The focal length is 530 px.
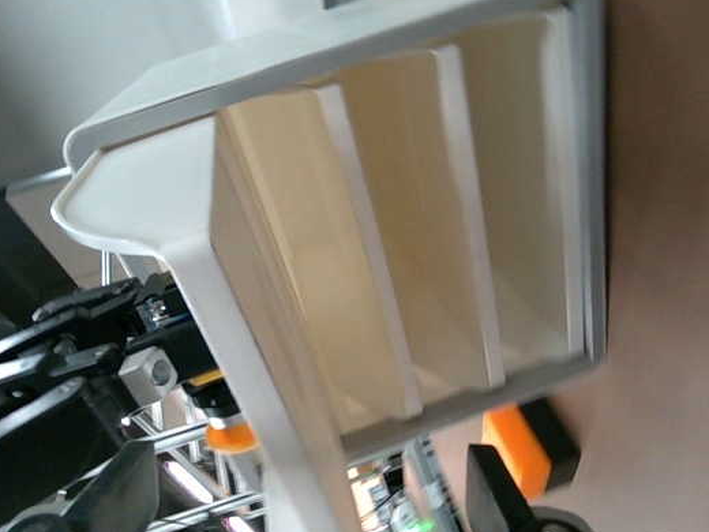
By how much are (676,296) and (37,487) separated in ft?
1.17

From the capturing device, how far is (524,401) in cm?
55.3

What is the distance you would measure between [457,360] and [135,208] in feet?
1.00

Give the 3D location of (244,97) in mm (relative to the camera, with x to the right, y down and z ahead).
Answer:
(-55, -84, 262)

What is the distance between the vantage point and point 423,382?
0.41 metres

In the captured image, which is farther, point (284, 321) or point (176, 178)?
point (284, 321)

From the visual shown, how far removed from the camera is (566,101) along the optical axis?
31.5 cm

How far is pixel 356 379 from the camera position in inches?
15.87

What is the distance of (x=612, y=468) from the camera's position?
17.65 inches

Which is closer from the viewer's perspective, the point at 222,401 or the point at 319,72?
the point at 319,72

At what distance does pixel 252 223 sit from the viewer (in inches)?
10.39

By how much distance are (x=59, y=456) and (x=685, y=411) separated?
359mm

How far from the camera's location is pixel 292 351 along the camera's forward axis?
0.777 ft

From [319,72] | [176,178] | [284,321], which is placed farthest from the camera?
[319,72]

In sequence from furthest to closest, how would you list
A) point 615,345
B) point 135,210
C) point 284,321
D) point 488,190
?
point 615,345 → point 488,190 → point 284,321 → point 135,210

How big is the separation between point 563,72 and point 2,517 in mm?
371

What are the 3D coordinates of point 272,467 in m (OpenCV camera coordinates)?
(-0.030, 0.072, 0.188)

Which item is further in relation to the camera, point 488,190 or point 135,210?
point 488,190

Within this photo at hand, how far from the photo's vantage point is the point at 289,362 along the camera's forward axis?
216 millimetres

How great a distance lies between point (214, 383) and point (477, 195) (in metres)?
0.20

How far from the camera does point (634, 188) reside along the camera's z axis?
31.8 cm

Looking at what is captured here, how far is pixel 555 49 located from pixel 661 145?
79 millimetres

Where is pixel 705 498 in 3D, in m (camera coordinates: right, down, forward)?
(0.225, 0.149, 0.339)
